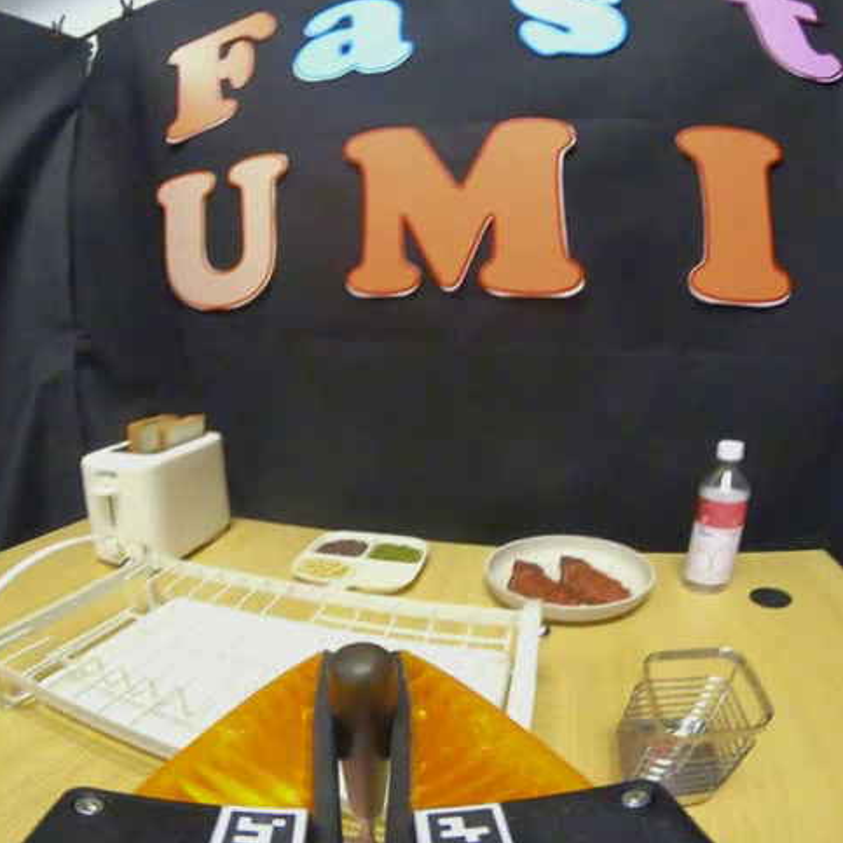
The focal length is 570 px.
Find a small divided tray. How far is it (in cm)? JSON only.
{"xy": [362, 559], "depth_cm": 67.9}
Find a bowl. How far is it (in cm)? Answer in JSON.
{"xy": [569, 580], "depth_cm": 58.8}
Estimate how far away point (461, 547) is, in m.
0.737
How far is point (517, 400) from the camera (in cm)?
75.8
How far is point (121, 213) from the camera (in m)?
0.964
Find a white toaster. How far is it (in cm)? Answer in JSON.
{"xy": [156, 493], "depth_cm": 62.0}
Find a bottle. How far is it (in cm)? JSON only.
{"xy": [718, 517], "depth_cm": 52.6}
